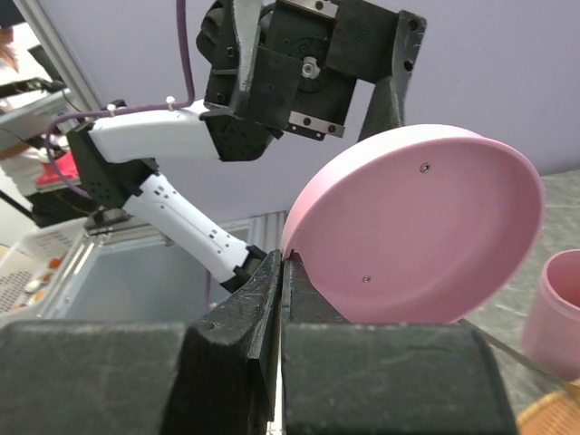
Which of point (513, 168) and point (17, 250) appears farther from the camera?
point (17, 250)

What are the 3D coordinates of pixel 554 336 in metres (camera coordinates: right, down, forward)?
(0.334, 0.157, 0.458)

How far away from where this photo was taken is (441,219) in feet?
0.526

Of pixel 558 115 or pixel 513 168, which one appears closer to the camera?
pixel 513 168

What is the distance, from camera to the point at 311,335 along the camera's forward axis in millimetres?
33

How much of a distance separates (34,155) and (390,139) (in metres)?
1.506

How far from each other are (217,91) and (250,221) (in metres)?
0.680

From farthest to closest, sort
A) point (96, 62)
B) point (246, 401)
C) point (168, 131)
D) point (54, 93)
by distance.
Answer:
point (54, 93), point (96, 62), point (168, 131), point (246, 401)

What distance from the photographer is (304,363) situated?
0.032 m

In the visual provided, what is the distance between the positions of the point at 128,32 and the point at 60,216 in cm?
105.0

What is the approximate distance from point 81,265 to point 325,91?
0.883m

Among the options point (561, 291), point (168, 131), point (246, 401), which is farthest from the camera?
point (561, 291)

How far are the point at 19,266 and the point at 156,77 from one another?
0.945 meters

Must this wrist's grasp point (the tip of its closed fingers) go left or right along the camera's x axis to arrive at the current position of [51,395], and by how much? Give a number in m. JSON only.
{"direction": "left", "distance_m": 0.016}

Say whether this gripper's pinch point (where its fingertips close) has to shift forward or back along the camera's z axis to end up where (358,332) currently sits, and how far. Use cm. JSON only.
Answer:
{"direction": "back", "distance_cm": 11.5}

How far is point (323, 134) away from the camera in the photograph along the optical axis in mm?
275

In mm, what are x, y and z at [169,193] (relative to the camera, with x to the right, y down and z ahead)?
(-190, -33, 533)

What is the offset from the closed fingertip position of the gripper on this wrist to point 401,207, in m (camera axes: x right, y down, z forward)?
(0.050, -0.022, 0.003)

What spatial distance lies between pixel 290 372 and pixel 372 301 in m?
0.159

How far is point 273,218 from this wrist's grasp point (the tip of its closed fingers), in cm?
74.4

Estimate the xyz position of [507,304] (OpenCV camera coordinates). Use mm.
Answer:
(352, 148, 591)

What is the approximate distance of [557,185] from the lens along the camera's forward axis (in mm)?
777

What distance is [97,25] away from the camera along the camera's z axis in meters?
0.613

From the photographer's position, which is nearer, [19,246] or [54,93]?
[54,93]

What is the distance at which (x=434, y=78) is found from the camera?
2.300 feet

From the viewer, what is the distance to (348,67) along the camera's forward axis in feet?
0.840

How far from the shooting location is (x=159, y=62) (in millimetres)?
654
